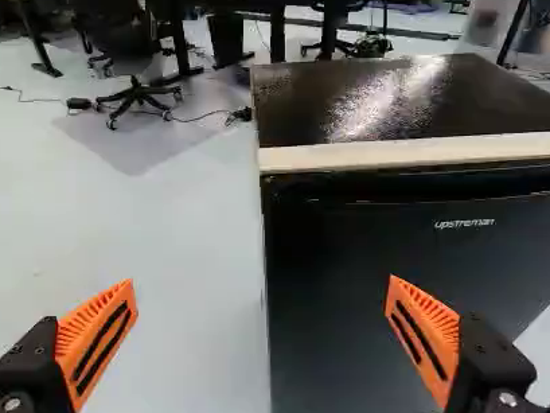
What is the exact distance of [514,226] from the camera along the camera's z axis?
0.393m

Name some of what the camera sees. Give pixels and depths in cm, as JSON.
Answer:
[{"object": "fridge", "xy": [343, 297], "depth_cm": 46.1}]

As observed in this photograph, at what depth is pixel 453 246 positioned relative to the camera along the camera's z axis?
0.407m

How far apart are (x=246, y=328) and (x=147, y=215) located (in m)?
0.758

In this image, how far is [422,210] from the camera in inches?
14.27

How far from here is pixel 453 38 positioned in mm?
3935

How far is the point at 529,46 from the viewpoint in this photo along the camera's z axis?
2.921m

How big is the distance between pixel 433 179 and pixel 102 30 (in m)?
1.992

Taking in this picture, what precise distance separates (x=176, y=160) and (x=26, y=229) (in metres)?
0.810

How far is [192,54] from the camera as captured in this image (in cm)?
350.7

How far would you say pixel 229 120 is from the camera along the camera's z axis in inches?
88.51

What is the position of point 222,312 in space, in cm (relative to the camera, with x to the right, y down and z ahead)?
(-18.1, 36.9, 108.9)

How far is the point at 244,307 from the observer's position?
1102 mm

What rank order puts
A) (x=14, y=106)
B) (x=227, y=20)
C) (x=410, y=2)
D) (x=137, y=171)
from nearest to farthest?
(x=137, y=171) < (x=14, y=106) < (x=227, y=20) < (x=410, y=2)

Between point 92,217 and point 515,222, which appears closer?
point 515,222

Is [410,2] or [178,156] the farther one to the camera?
[410,2]

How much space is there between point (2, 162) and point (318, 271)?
90.71 inches

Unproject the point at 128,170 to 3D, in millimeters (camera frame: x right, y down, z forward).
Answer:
(-828, -202, 1784)
